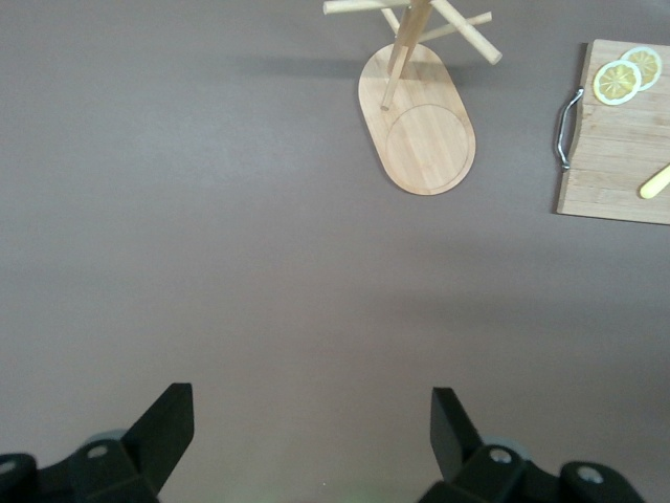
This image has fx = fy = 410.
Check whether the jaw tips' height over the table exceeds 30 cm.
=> yes
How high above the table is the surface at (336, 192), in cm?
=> 0.0
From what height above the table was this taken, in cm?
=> 61.7
